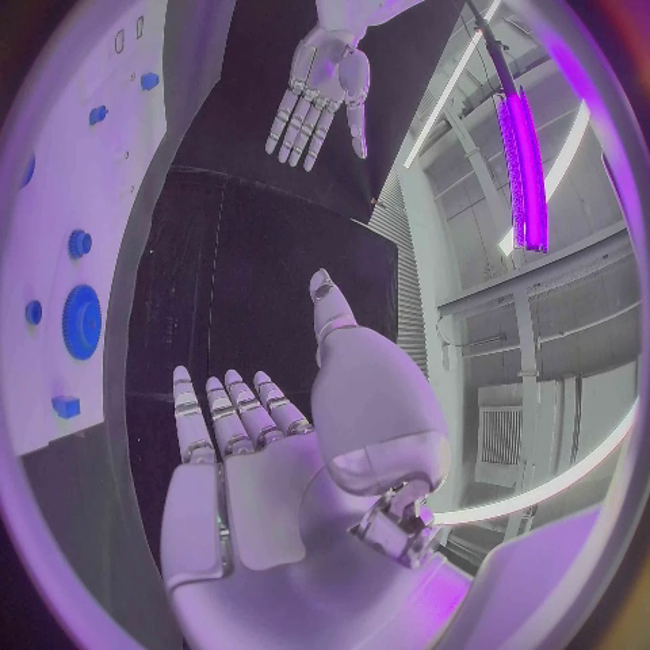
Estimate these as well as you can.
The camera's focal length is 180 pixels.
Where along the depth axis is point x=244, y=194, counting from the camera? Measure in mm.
715 mm
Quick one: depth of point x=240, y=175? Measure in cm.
69.0 cm
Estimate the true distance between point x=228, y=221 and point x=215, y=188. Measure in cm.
15.0 cm
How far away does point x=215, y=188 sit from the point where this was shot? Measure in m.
0.656 m
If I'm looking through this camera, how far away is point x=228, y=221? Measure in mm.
684 mm
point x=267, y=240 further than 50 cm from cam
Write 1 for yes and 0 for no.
1
